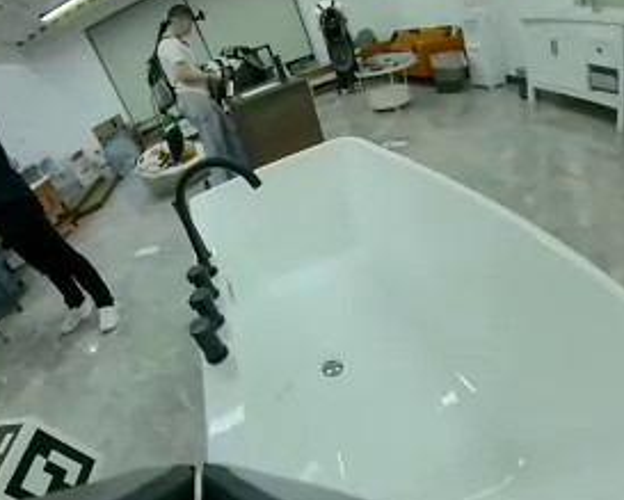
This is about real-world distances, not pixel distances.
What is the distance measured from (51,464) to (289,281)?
4.475 feet

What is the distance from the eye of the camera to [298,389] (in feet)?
3.474

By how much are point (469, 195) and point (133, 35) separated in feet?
20.902

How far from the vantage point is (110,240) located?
3012 millimetres

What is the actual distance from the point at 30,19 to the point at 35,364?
5146mm

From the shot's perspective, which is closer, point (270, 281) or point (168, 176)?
point (270, 281)

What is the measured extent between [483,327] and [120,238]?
10.149ft

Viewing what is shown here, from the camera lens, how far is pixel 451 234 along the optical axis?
97.8 centimetres

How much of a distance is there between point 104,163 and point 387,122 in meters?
4.823

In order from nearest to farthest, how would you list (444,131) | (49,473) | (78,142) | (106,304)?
(49,473)
(106,304)
(444,131)
(78,142)

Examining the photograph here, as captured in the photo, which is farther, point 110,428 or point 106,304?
point 106,304

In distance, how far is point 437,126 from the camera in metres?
3.173

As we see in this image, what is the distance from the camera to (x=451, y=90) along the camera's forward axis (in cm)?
395.4

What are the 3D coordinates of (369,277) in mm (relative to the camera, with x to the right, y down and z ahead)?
(228, 106, 1422)

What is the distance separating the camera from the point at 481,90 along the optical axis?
3.865 metres

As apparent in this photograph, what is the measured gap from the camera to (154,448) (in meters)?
1.045

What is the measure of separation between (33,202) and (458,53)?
4372 millimetres

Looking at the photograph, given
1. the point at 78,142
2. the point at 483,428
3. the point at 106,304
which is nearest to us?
the point at 483,428

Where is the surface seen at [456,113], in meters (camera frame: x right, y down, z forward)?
(1.401, -1.294, 3.355)

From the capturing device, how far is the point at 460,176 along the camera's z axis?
2.337 metres

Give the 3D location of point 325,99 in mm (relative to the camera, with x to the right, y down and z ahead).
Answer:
(272, -2198, 5119)

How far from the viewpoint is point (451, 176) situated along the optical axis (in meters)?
2.368

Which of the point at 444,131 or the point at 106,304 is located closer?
the point at 106,304
